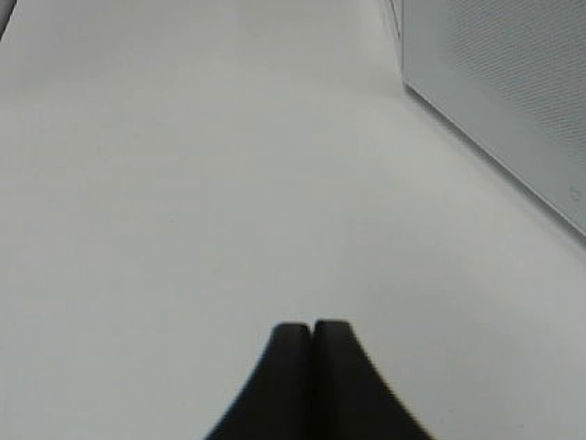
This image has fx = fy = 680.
Query: Please estimate how far the spot at pixel (497, 244) lies from the spot at pixel (9, 229). Use inches. Digits only.
Result: 13.3
Query: How far would I have to move to get from the spot at pixel (380, 295) to the spot at pixel (443, 3) in a straight line, in inches? Digits only.
Result: 7.7
Query: does the spot at pixel (479, 412) sit closer to the lens than the spot at pixel (9, 229) does
Answer yes or no.
Result: yes
Query: Distance from camera to the spot at pixel (241, 91) minus distance to the spot at pixel (380, 295): what is it, in inches? Digits only.
Result: 5.6
Query: Please give distance of the spot at pixel (241, 91) from the spot at pixel (479, 412). Use inches. Digits only.
Result: 12.6
Query: Find the distance between the spot at pixel (443, 3) and the camera. Use inches. Digits only.
Result: 17.6
Query: What's the depth of the spot at pixel (497, 244) in this frame, in inches? Digits only.
Result: 17.2
